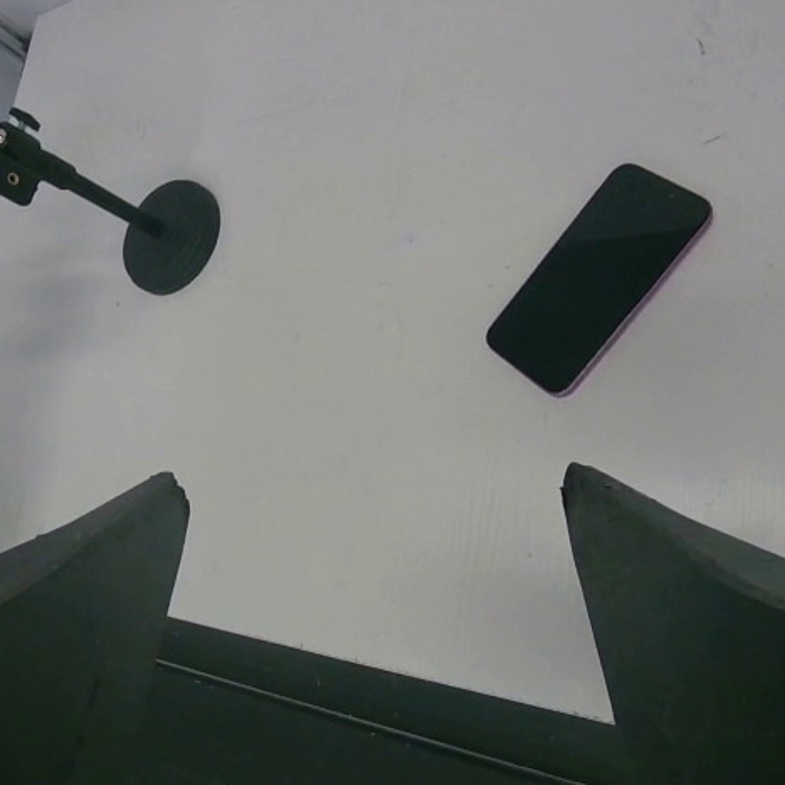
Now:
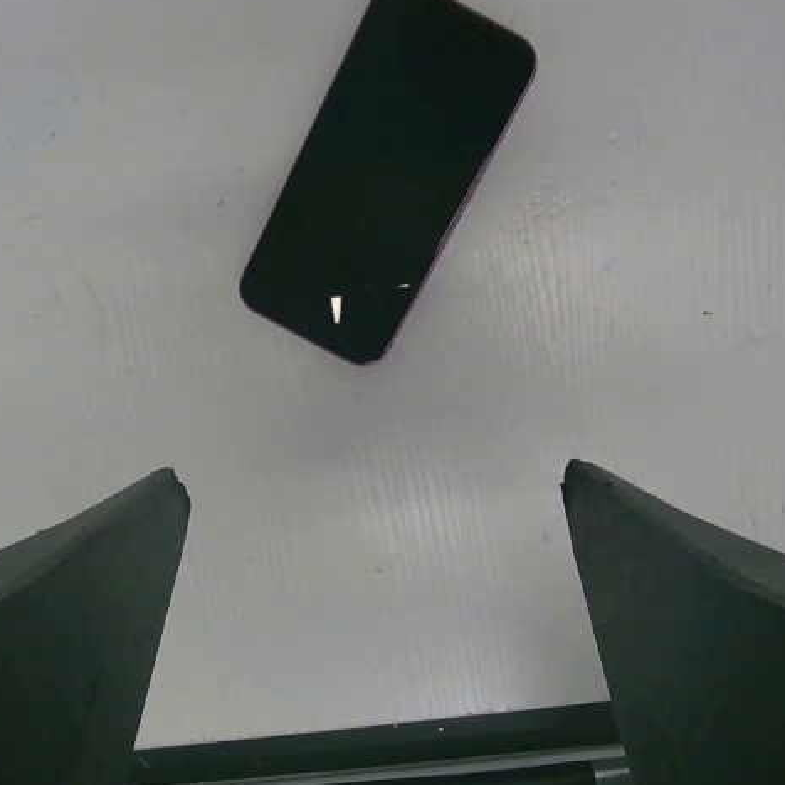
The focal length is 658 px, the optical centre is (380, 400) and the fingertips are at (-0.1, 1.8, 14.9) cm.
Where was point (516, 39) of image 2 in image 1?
[699, 198]
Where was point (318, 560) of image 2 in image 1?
[487, 535]
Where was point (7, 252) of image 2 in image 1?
[364, 300]
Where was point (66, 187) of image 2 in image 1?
[408, 269]
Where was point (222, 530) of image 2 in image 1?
[429, 497]
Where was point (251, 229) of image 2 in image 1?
[503, 302]
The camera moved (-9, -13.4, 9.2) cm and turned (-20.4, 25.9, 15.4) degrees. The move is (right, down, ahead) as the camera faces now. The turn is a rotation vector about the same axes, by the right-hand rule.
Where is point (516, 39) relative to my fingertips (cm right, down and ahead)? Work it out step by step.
Match in image 1: (699, 198)
Lens distortion: small
With the camera's turn undone = (699, 198) rotated by (20.4, -25.9, -15.4) degrees = (306, -118)
Disparity in x = 306 - 516 = -210 px
Pixels from centre = 306 - 380 = -74 px
Depth = (focal length × move right - pixels from centre × move ahead) / disparity = (658 × (-9) - (-74) × 9.2) / (-210) = (-5922 - (-680.8)) / (-210) = -5241.2 / (-210) = 25.0 cm
Right of the camera ≈ 5.2 cm
Down from the camera ≈ -13.9 cm
From the fingertips = (right, down, depth) - fingertips = (5.2, -13.9, 25.0) - (-0.1, 1.8, 14.9) = (5.3, -15.7, 10.1) cm
Would closing now pinch that exact spot? no
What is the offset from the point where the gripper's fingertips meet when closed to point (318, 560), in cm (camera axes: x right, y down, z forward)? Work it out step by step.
Match in image 1: (487, 535)
Lens distortion: small
With the camera's turn undone = (487, 535) rotated by (20.4, -25.9, -15.4) degrees = (184, 305)
Disparity in y = 305 - 560 = -255 px
Pixels from centre = 305 - 400 = -95 px
Depth = (focal length × move down - pixels from centre × move ahead) / disparity = (658 × (-13.4) - (-95) × 9.2) / (-255) = (-8817.2 - (-874)) / (-255) = -7943.2 / (-255) = 31.1 cm
Right of the camera = (x - centre x) × depth / focal length = (318 - 380) × 31.1 / 658 = -2.9 cm
Down from the camera = (y - centre y) × depth / focal length = (560 - 400) × 31.1 / 658 = 7.6 cm
From the fingertips = (right, down, depth) - fingertips = (-2.9, 7.6, 31.1) - (-0.1, 1.8, 14.9) = (-2.8, 5.8, 16.2) cm
Would closing now pinch that exact spot? no
